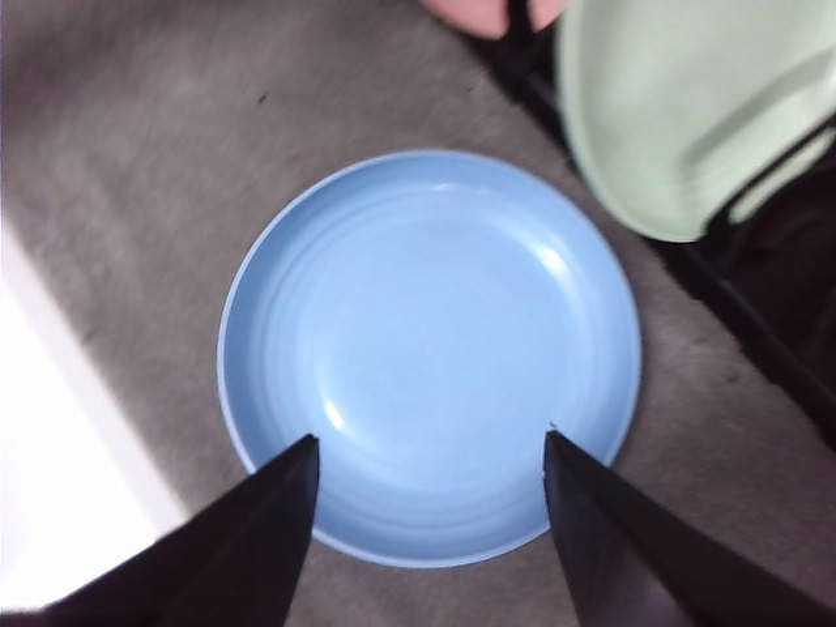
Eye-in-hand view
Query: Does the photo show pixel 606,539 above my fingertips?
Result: no
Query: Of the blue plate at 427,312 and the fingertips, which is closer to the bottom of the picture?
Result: the fingertips
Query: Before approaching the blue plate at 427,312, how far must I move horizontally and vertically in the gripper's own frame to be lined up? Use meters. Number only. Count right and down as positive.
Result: [-0.001, 0.039]
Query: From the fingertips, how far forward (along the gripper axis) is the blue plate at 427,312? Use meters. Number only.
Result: 0.181
